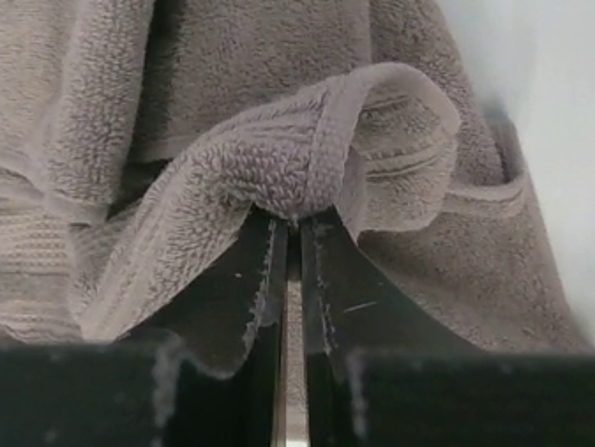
[request] Say the depth of the surface at (216,170).
[reply] About 161 mm
[request] So how far away from us is the surface at (466,4) in this picture?
[reply] About 247 mm
[request] How far away does the surface at (315,11) sit from the point where this was shot?
[reply] About 230 mm
[request] Let me know whether the surface at (507,287) is farther from the camera than 400 mm. Yes or no?
[reply] No
